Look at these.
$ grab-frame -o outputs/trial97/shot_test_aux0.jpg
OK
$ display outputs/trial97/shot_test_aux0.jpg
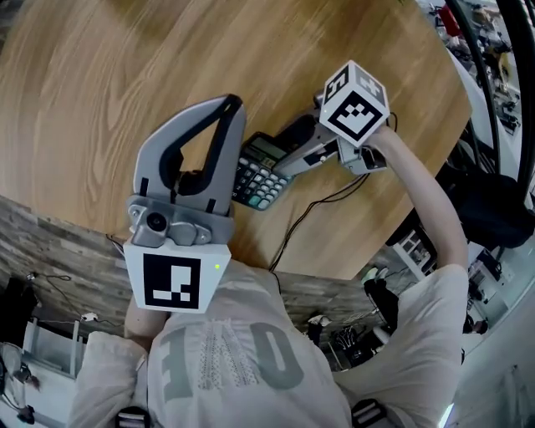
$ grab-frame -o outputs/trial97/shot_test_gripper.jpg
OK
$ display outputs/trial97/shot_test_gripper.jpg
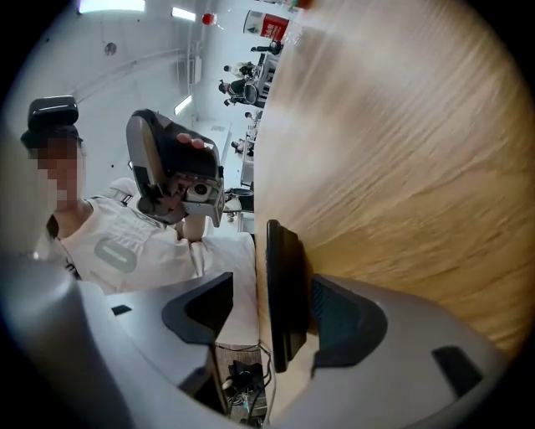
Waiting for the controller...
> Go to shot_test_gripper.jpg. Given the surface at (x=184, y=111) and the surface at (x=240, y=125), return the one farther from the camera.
The surface at (x=240, y=125) lies farther out.
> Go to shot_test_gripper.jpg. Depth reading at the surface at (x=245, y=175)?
Its depth is about 11.9 feet.
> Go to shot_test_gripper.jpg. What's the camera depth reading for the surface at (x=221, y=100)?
Around 14.0 feet.
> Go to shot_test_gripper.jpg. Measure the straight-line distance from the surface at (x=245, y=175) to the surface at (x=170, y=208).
~12.2 feet
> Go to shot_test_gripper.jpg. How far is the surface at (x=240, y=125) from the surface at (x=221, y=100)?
The distance is about 4.8 feet.
